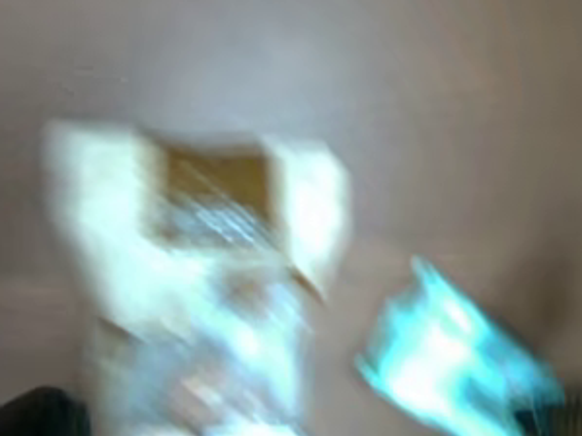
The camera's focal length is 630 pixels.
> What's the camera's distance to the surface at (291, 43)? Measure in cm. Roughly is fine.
39 cm.
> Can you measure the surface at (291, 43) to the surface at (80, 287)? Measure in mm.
185 mm.
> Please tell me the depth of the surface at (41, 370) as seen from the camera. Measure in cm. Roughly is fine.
36 cm.
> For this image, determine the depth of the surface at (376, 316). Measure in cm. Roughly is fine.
40 cm.
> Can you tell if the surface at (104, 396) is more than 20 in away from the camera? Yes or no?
No.
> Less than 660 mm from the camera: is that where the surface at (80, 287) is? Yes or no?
Yes.
